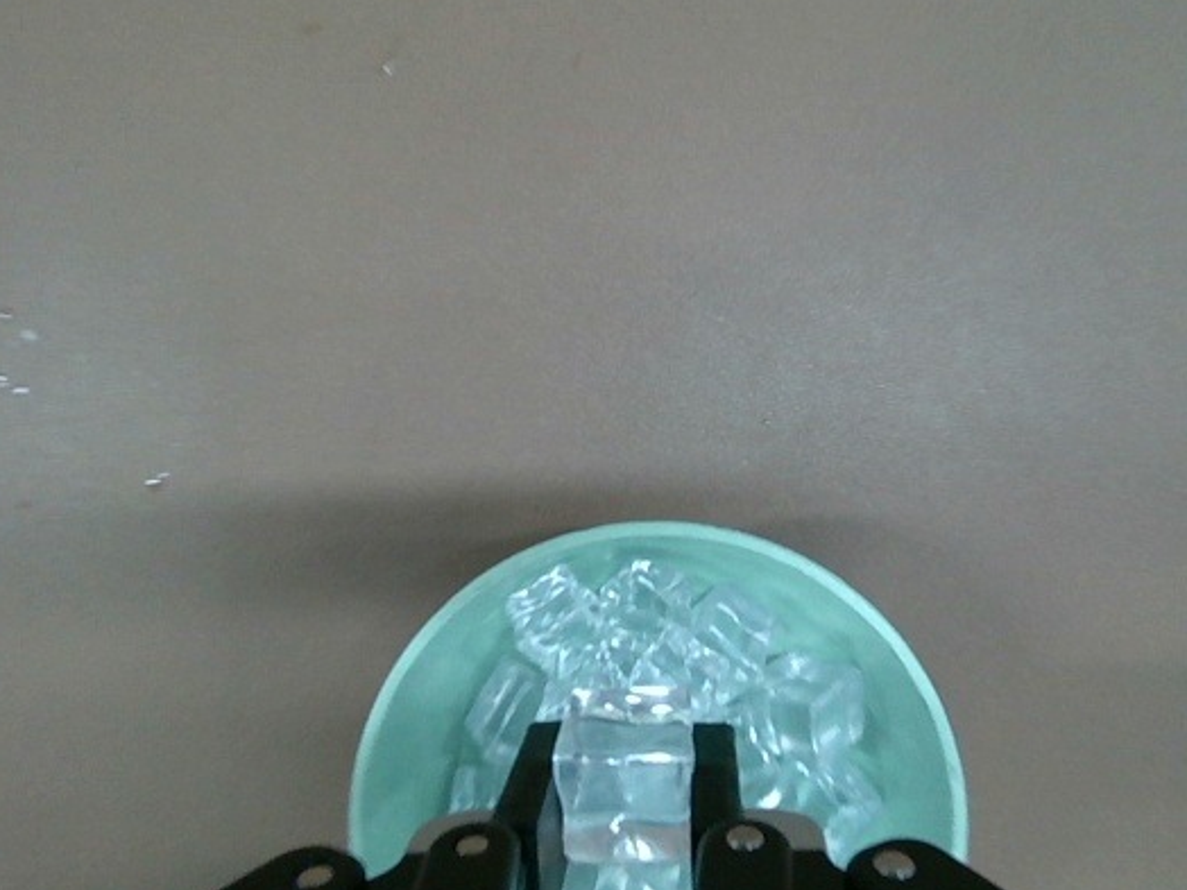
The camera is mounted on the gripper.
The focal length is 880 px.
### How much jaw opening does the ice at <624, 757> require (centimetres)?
2.1

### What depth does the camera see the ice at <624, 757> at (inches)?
5.5

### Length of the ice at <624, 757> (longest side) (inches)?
1.2

